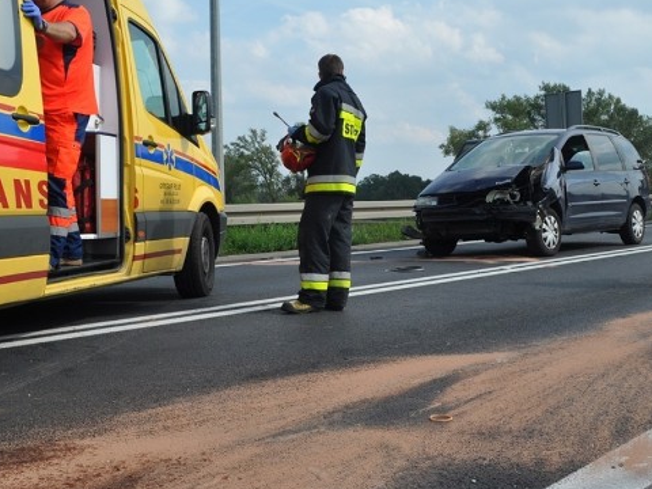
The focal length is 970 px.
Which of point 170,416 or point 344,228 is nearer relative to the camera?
point 170,416

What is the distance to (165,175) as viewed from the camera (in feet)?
23.5

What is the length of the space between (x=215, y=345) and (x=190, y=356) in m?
0.34

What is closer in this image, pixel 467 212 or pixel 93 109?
pixel 93 109

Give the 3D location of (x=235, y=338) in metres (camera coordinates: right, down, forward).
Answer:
(-0.55, 0.57, 5.97)

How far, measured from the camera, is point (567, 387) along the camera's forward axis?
462cm

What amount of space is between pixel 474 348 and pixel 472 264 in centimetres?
554

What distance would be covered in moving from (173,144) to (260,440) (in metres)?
4.04

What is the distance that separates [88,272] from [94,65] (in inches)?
61.2

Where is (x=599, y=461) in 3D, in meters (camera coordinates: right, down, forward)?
(0.98, 0.78, 3.47)

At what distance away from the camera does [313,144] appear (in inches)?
282

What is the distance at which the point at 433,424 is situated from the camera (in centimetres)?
397

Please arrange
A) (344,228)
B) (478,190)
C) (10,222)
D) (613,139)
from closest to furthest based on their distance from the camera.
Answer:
(10,222), (344,228), (478,190), (613,139)

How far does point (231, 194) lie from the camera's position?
2451 centimetres

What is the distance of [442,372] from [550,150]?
783 cm

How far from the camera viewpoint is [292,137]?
718cm

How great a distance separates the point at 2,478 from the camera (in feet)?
10.8

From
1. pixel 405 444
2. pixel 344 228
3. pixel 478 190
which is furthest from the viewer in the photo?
pixel 478 190

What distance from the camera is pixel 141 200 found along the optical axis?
6681 millimetres

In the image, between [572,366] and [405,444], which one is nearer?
[405,444]

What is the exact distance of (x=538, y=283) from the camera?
352 inches

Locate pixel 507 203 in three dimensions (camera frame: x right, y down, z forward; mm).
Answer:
(2163, -494, 11507)

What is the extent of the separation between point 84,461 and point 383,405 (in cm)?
135
